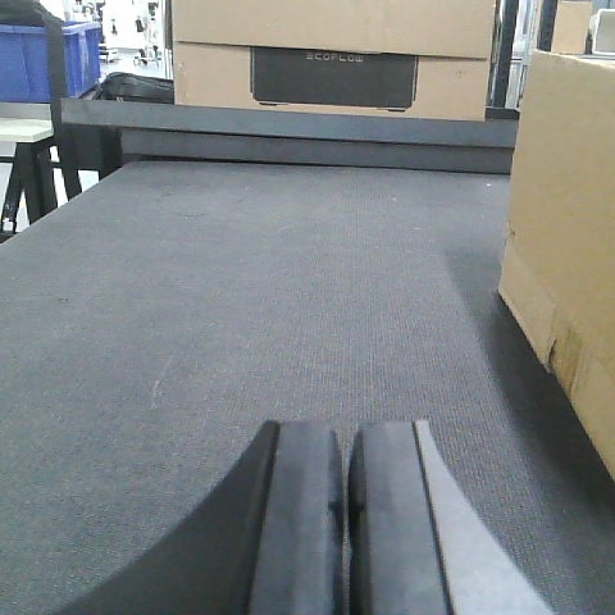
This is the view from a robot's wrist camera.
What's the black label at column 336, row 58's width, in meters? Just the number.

0.072

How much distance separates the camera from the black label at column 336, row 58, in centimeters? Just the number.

91.1

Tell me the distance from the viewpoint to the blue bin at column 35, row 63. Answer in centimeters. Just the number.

132.0

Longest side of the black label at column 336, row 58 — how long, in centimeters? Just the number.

23.6

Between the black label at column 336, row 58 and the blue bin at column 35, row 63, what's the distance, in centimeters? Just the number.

75.6

